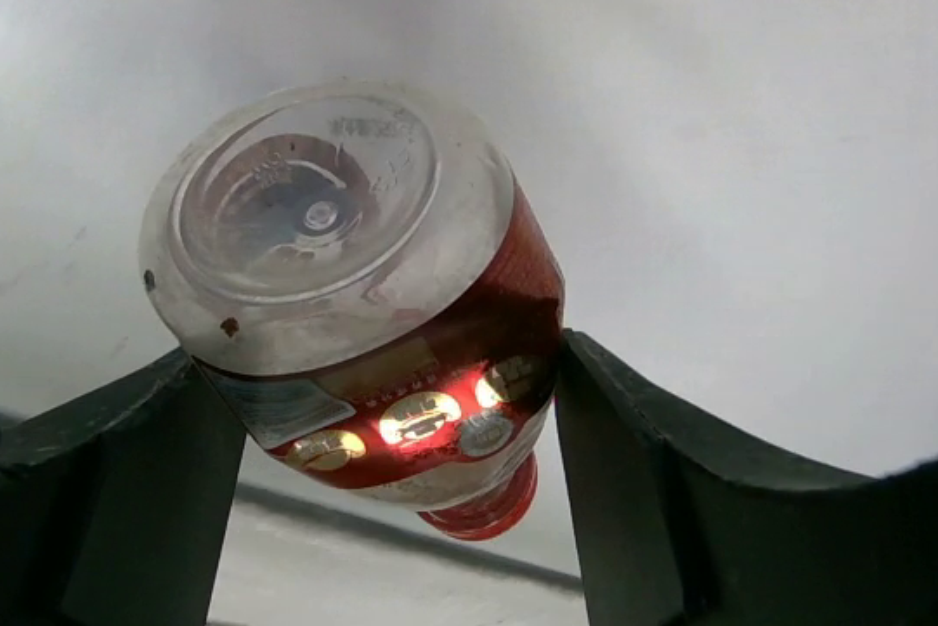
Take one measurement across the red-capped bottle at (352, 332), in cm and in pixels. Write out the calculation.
True size: about 6.1 cm
Edge pixels: (241, 417), (526, 201)
Size in the image = sqrt((526 - 241)^2 + (417 - 201)^2) = 358 px
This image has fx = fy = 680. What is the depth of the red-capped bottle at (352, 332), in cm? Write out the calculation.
Distance = focal length * true size / size in the image = 680 * 6.1 / 358 = 11.6 cm
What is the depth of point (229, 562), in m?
0.330
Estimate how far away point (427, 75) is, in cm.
21.4
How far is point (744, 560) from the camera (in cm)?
5.8
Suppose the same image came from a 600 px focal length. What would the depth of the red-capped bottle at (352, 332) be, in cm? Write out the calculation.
Distance = focal length * true size / size in the image = 600 * 6.1 / 358 = 10.2 cm
